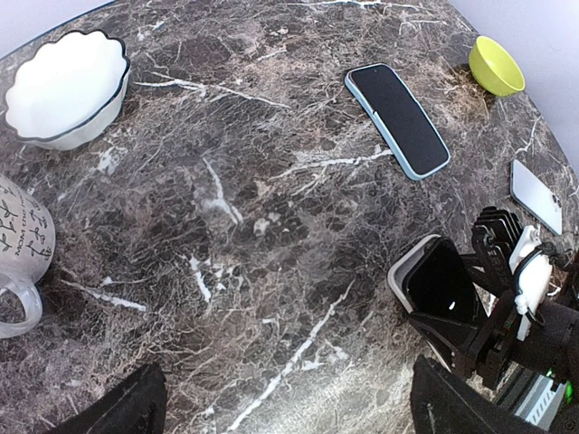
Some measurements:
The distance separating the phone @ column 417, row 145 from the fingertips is 0.31 m.
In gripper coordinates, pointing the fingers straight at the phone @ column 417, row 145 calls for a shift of 0.15 m right and 0.03 m up.
